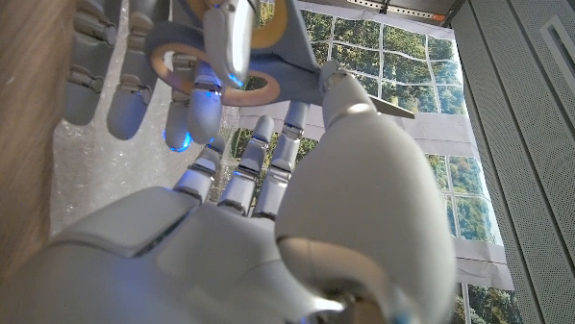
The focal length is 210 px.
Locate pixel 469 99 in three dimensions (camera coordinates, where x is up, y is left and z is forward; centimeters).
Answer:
(40.0, -126.4, 141.6)

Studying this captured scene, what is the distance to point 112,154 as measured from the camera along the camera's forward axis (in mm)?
234

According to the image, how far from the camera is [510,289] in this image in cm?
47.6

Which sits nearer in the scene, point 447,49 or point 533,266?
point 447,49

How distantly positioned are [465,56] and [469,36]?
0.132 metres

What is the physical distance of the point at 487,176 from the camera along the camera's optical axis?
124.5 centimetres

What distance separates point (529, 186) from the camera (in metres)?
1.047

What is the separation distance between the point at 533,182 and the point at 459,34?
44.86 inches

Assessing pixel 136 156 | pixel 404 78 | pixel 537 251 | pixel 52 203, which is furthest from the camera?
pixel 537 251

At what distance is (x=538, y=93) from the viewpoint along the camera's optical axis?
1.058 m

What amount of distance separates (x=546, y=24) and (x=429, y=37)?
0.849 m

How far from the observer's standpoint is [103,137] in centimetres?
22.7

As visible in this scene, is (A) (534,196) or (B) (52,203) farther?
(A) (534,196)

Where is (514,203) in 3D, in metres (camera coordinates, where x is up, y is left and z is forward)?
(-0.210, -1.247, 1.094)

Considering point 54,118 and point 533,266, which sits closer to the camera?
point 54,118

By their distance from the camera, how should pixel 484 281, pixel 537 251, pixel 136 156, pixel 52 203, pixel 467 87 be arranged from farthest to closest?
pixel 467 87 → pixel 537 251 → pixel 484 281 → pixel 136 156 → pixel 52 203

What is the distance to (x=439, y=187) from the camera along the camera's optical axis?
595 millimetres

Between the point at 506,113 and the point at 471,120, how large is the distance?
19.6cm

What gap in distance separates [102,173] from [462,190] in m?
0.775

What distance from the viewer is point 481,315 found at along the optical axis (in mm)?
475

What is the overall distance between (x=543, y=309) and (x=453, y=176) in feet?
3.269

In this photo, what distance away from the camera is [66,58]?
0.703ft

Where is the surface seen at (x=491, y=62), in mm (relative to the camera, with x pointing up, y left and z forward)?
(595, -1318, 1313)
